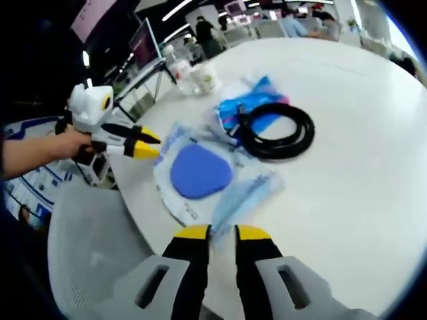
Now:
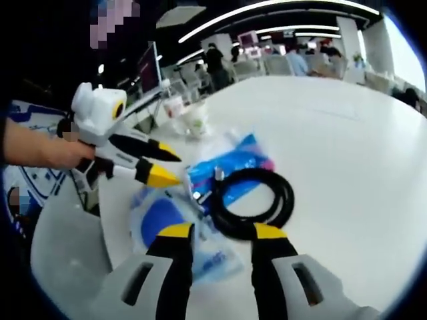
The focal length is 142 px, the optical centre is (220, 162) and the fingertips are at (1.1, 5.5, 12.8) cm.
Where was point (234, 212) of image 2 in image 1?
[265, 137]
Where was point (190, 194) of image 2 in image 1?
[220, 129]
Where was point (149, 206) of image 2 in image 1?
[175, 155]
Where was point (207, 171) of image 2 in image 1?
[232, 108]
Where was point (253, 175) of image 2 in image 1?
[274, 109]
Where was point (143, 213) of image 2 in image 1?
[170, 163]
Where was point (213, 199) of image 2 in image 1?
[242, 131]
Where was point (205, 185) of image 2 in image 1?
[232, 120]
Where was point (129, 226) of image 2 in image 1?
[155, 181]
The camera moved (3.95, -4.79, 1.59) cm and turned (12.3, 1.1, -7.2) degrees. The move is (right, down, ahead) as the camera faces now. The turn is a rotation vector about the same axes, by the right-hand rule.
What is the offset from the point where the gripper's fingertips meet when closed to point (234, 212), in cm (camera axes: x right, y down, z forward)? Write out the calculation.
Match in image 1: (265, 137)
Lens distortion: too large to triangulate
Depth: about 17.9 cm
Right of the camera: about 1.9 cm
Down from the camera: about 6.6 cm
Offset = (right, down, depth) - fingertips = (1.9, 6.6, 17.9) - (1.1, 5.5, 12.8) = (0.8, 1.1, 5.1) cm
Would closing now pinch that exact spot? no
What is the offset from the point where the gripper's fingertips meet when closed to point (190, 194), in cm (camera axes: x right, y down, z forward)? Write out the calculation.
Match in image 1: (220, 129)
Lens distortion: small
Corrected for the turn = (220, 129) rotated by (-12.3, -1.1, 7.2) degrees = (219, 160)
Disparity in y = 160 - 194 = -34 px
Pixels from centre = 160 - 162 = -2 px
Depth = (focal length * move down - pixels from centre * move ahead) / disparity = (142 * (-4.79) - (-2) * 1.59) / (-34) = (-680.18 - (-3.18)) / (-34) = -677 / (-34) = 19.9 cm
Right of the camera: about -4.3 cm
Down from the camera: about 4.7 cm
Offset = (right, down, depth) - fingertips = (-4.3, 4.7, 19.9) - (1.1, 5.5, 12.8) = (-5.4, -0.8, 7.1) cm
Would closing now pinch that exact spot? no
